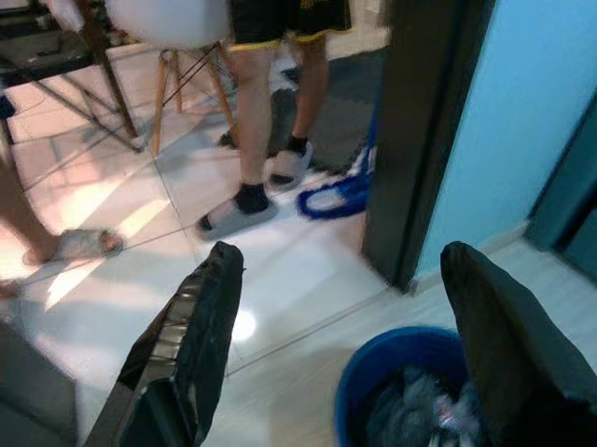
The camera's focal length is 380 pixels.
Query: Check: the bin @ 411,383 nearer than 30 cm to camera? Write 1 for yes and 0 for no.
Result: 0
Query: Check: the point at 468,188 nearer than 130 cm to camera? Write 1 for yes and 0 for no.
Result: 1
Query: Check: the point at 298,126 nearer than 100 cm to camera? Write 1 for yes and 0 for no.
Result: 0
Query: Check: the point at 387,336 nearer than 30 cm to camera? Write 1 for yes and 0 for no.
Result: 0
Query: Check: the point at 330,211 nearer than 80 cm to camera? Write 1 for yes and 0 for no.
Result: 0
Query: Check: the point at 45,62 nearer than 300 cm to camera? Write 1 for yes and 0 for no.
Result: 1
